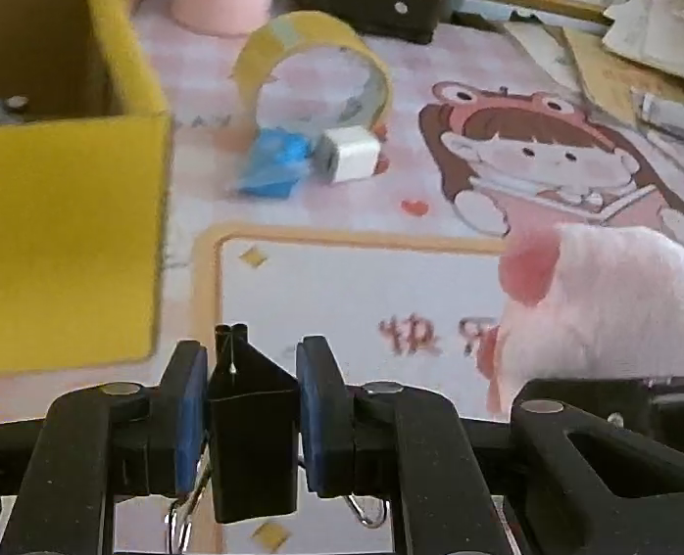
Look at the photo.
### ok so the surface at (x=350, y=114) and the surface at (x=330, y=440), which one is further away from the camera in this shot
Use a full sentence.
Of the surface at (x=350, y=114) and the surface at (x=330, y=440), the one farther from the camera is the surface at (x=350, y=114).

### ok so the surface at (x=535, y=217) and the surface at (x=56, y=152), which one is further away from the camera in this shot
Use a full sentence.
Of the surface at (x=535, y=217) and the surface at (x=56, y=152), the one farther from the camera is the surface at (x=535, y=217).

### ok so the surface at (x=178, y=416) and the surface at (x=508, y=552), which one is further away from the camera in this shot
Use a full sentence.
Of the surface at (x=178, y=416) and the surface at (x=508, y=552), the one farther from the camera is the surface at (x=178, y=416).

### What's the length of the vector from the surface at (x=178, y=416) to the surface at (x=508, y=552)? Round it. Use a full sentence.
The distance of the surface at (x=178, y=416) from the surface at (x=508, y=552) is about 5 cm.

### Next, the distance between the surface at (x=330, y=440) and the surface at (x=350, y=114). Round it. Use a full sentence.
A string stretched from the surface at (x=330, y=440) to the surface at (x=350, y=114) would measure 39 cm.

### Tell me how far into the scene the surface at (x=546, y=505) sits, measured from the camera. Round it. Use a full sentence.
Measured from the camera, the surface at (x=546, y=505) is 8 cm away.

